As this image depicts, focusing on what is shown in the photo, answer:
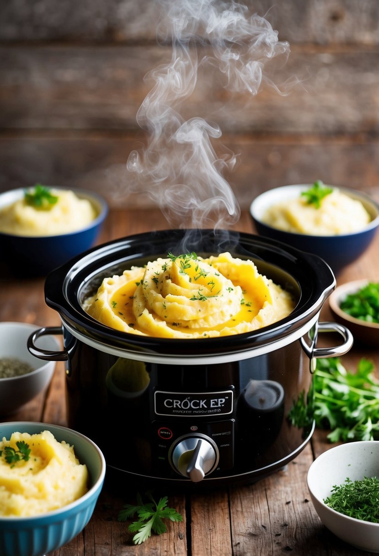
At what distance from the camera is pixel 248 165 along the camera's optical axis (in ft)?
16.5

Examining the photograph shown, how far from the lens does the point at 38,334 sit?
236 cm

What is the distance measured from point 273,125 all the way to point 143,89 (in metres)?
1.03

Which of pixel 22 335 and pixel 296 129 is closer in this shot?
pixel 22 335

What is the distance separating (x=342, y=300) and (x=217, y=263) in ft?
3.73

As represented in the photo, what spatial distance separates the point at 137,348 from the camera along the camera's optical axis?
1891mm

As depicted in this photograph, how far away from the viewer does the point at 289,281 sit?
246 cm

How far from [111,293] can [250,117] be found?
9.45 ft

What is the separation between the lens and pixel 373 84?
4.77m

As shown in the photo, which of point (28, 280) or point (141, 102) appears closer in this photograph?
point (28, 280)

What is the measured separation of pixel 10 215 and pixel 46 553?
7.44ft

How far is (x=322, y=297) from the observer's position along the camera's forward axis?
2113 mm

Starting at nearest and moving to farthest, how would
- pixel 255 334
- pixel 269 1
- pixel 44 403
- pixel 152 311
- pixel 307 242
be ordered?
pixel 255 334 → pixel 152 311 → pixel 44 403 → pixel 307 242 → pixel 269 1

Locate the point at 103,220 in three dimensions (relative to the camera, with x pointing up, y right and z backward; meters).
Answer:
(0.35, -0.53, -3.88)

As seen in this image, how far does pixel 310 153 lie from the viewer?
502 cm

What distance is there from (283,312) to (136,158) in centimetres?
300

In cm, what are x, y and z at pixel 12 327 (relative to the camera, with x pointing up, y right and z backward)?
(-23, -83, -299)

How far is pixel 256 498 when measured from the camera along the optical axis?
2195mm

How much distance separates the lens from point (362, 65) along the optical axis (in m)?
4.70

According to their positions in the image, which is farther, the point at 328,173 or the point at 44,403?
the point at 328,173

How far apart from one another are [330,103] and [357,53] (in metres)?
0.39

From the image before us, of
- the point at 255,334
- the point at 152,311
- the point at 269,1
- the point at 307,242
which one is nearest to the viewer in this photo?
the point at 255,334

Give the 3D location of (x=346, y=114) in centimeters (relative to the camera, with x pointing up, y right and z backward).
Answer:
(126, 121, -488)
